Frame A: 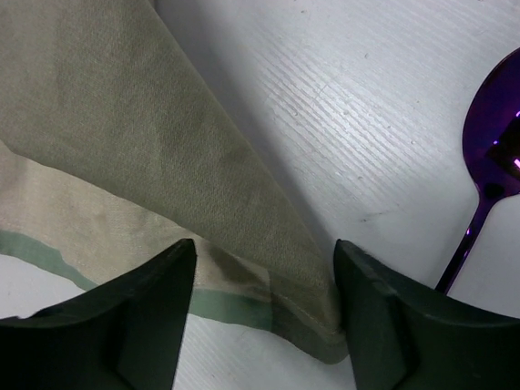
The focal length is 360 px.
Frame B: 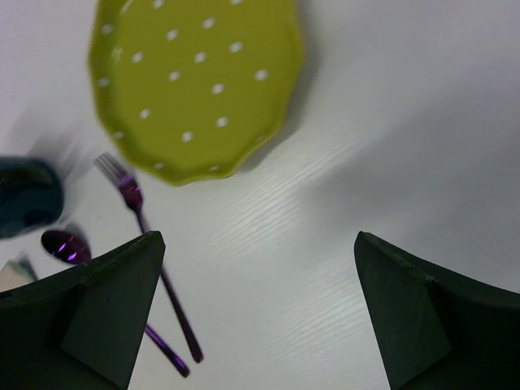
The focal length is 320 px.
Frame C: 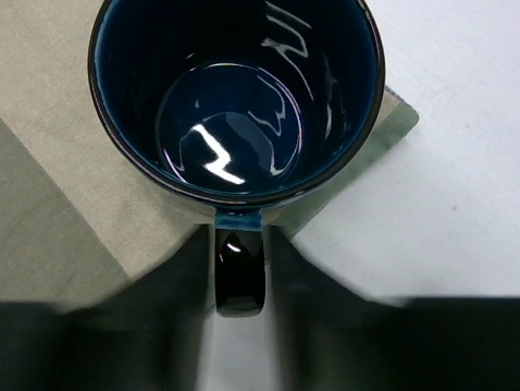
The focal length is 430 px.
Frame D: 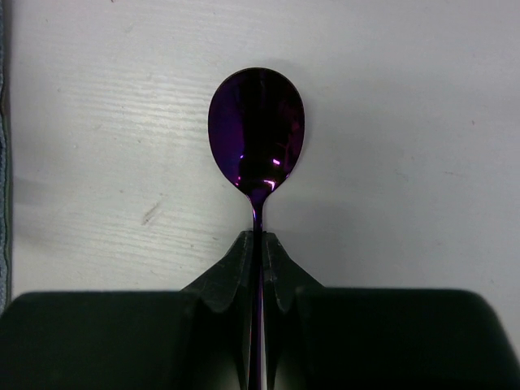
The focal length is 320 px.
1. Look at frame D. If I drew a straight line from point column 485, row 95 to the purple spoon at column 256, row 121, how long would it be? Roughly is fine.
0.10 meters
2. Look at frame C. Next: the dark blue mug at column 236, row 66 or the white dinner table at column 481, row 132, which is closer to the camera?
The dark blue mug
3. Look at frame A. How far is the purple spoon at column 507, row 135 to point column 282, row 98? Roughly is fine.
0.09 meters
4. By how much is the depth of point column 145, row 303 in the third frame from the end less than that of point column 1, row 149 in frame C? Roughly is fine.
0.06 meters
